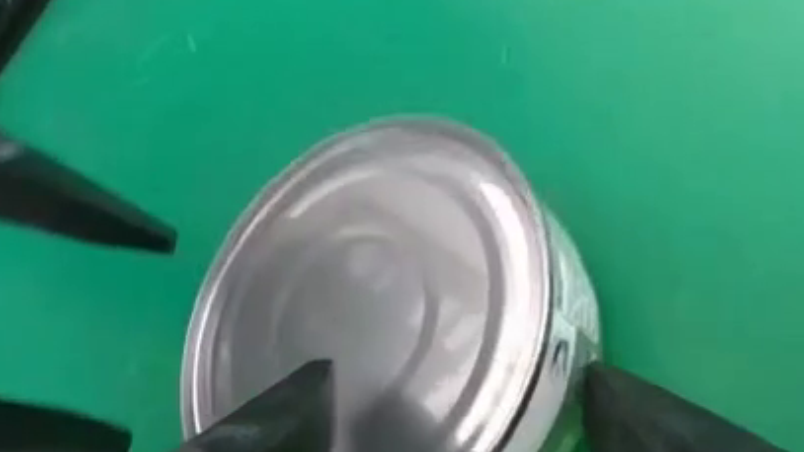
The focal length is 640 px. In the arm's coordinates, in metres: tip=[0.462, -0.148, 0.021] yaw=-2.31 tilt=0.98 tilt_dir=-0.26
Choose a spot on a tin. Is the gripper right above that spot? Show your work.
Tin: at (360, 314)
Spot straight below the gripper: (466, 384)
Offset right in the image ≈ -0.016 m
Offset up in the image ≈ 0.013 m
Image right, in the arm's axes = (cos(yaw), sin(yaw)) = (cos(-2.31), sin(-2.31)) = (-0.674, -0.739)
Image up, in the arm's axes = (-sin(yaw), cos(yaw)) = (0.739, -0.674)
Move = offset right × image right + offset up × image up = -0.016 × (-0.674, -0.739) + 0.013 × (0.739, -0.674) = (0.020, 0.003) m
Target = tip + move = (0.462, -0.148) + (0.020, 0.003) = (0.482, -0.145) m
Length of the move = √(0.020² + 0.003²) = 0.02022 m
Lined up (within 0.02 m)? 0.02022 ≥ 0.02, so no
